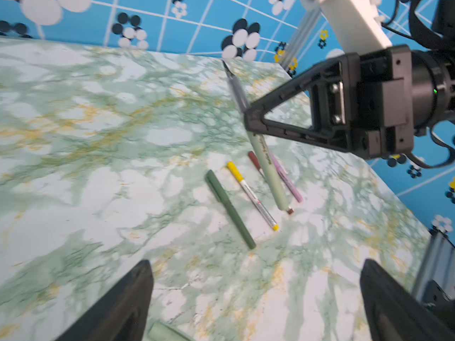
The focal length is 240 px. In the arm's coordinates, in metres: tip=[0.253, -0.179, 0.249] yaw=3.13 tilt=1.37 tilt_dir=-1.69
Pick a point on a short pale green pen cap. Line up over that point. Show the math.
Short pale green pen cap: pixel (172, 340)
Where the gripper would land: below the image
Error right in the image ≈ 0.023 m
Error up in the image ≈ 0.023 m
Image right, in the arm's axes = (cos(yaw), sin(yaw)) = (cos(3.13), sin(3.13)) = (-1.000, 0.012)
Image up, in the arm's axes = (-sin(yaw), cos(yaw)) = (-0.012, -1.000)
Move = error right × image right + error up × image up = 0.023 × (-1.000, 0.012) + 0.023 × (-0.012, -1.000) = (-0.023, -0.023) m
Goal = tip + move = (0.253, -0.179) + (-0.023, -0.023) = (0.230, -0.202) m
Distance to move = √((-0.023)² + (-0.023)²) = 0.033 m
Lined up to begin with (within 0.02 m)? 0.033 ≥ 0.02, so no
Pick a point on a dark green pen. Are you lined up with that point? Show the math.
Dark green pen: pixel (230, 208)
Where the gripper would land: below the image
Error right in the image ≈ 0.075 m
Error up in the image ≈ 0.186 m
Image right, in the arm's axes = (cos(yaw), sin(yaw)) = (cos(3.13), sin(3.13)) = (-1.000, 0.012)
Image up, in the arm's axes = (-sin(yaw), cos(yaw)) = (-0.012, -1.000)
Move = error right × image right + error up × image up = 0.075 × (-1.000, 0.012) + 0.186 × (-0.012, -1.000) = (-0.077, -0.185) m
Goal = tip + move = (0.253, -0.179) + (-0.077, -0.185) = (0.176, -0.364) m
Distance to move = √((-0.077)² + (-0.185)²) = 0.200 m
Lined up (within 0.02 m)? 0.200 ≥ 0.02, so no
